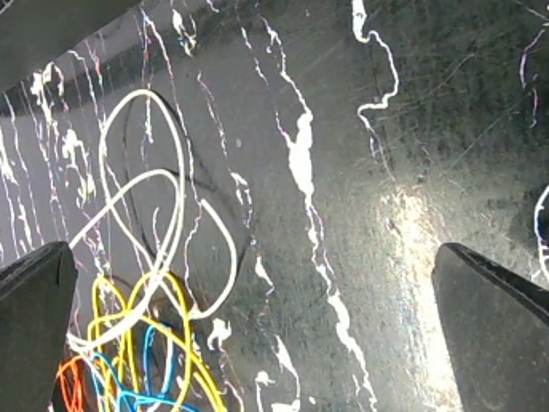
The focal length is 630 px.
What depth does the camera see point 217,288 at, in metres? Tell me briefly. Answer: 0.267 m from the camera.
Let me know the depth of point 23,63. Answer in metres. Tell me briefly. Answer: It's about 0.290 m away.
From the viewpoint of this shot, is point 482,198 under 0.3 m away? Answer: yes
